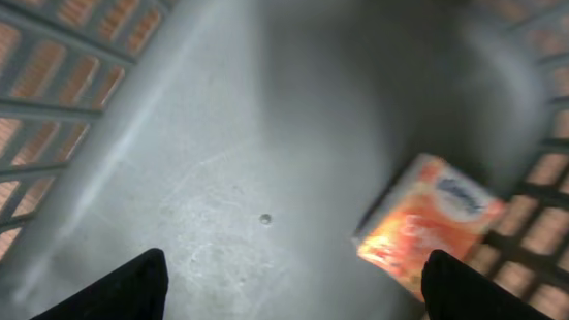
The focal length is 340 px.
1. Could you estimate how far point (45, 209) is from the camera (cm)? Roughly is fine. Don't use digits.
Twenty centimetres.
2. Measure the straight-line distance from point (499, 275) to point (97, 170). Measure in cm. Roughly is fine. Don't use digits.
Twenty-four centimetres.
3. Give me the depth of point (21, 104). Measure in cm. Roughly is fine. Don't use digits.
Fourteen centimetres.
4. For point (499, 275) and point (97, 170), which is farther from the camera?
Point (97, 170).
5. Give the 3D distance separating point (21, 104) and point (208, 125). Measure in cm. Roughly is fine. Don't use digits.
Nine centimetres.
6. distance camera point (208, 125)
Measure in cm. Roughly is fine. Don't use digits.
Twenty-one centimetres.
